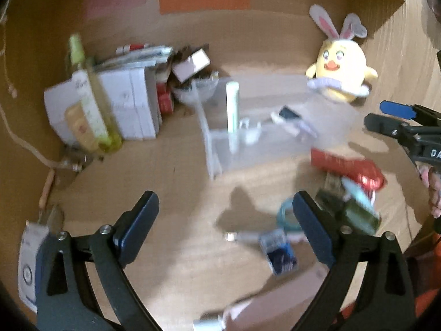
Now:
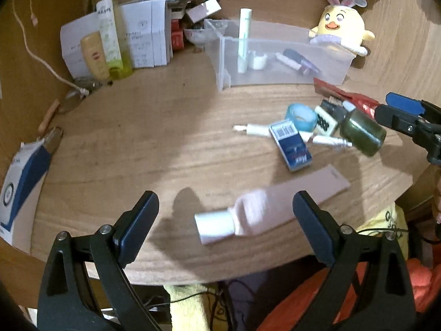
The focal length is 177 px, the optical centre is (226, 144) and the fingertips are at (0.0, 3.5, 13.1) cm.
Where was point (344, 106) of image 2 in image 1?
[342, 187]
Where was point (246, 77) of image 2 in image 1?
[239, 157]
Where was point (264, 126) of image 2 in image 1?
[254, 233]
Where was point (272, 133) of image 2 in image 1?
[261, 246]
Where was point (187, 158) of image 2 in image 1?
[182, 266]
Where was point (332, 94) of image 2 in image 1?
[330, 169]
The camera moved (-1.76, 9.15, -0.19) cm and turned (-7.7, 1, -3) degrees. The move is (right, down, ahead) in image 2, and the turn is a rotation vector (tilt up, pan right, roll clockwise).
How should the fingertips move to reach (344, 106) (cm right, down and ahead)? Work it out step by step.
In image 1: (342, 187)
Lens distortion: too large to triangulate
Estimated depth ≈ 21.6 cm
Right of the camera ≈ 17.7 cm
Down from the camera ≈ -5.6 cm
From the fingertips = (right, down, depth) − fingertips = (17.7, -5.6, 21.6) − (0.0, 3.5, 13.1) = (17.7, -9.1, 8.5) cm
Would closing now pinch that exact spot? no
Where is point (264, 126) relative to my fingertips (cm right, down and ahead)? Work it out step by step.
In image 1: (254, 233)
Lens distortion: too large to triangulate
Estimated depth ≈ 18.3 cm
Right of the camera ≈ 4.1 cm
Down from the camera ≈ -1.9 cm
From the fingertips = (right, down, depth) − fingertips = (4.1, -1.9, 18.3) − (0.0, 3.5, 13.1) = (4.1, -5.4, 5.2) cm
Would closing now pinch that exact spot? no
